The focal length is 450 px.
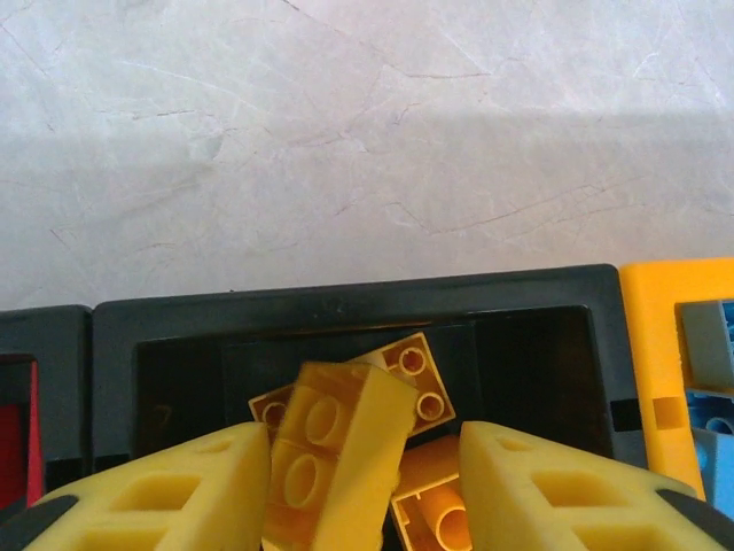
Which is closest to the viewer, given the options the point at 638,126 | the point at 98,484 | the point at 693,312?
the point at 98,484

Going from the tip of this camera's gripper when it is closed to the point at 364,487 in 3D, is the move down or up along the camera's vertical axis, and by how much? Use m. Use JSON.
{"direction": "down", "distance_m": 0.019}

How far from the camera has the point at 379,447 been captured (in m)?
0.12

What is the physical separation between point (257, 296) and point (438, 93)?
13.8cm

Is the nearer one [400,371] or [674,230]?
[400,371]

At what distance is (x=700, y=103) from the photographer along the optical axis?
204 millimetres

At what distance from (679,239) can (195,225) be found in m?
0.20

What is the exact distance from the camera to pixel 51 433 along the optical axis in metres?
0.09

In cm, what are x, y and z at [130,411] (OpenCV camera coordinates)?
(-4.8, 2.8, 9.4)

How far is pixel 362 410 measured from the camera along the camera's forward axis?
115mm

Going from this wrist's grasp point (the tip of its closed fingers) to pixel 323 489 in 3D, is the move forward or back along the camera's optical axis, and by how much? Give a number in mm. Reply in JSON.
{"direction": "forward", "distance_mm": 18}

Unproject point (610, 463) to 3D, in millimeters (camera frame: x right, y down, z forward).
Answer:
(39, 29, 70)

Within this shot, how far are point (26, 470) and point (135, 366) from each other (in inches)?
3.98

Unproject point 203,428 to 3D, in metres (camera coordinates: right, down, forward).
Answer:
(-0.048, 0.047, 0.138)

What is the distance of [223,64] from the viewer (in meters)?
0.19

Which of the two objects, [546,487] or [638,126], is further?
[638,126]

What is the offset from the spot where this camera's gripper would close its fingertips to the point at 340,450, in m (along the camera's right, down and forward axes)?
(-0.006, 0.008, 0.019)

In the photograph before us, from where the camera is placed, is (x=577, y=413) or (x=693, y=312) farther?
(x=693, y=312)

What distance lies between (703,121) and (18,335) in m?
0.27

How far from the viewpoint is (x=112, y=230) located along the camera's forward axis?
0.573ft

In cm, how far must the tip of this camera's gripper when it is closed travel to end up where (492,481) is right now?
2.9

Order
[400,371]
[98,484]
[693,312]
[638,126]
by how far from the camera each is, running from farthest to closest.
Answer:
[638,126] > [693,312] > [400,371] > [98,484]

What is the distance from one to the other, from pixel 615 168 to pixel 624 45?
6.0cm

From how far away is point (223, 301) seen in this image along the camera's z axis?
99 mm

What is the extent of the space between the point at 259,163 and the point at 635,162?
0.16 metres

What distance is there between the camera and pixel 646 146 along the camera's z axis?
199mm

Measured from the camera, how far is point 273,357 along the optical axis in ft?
0.56
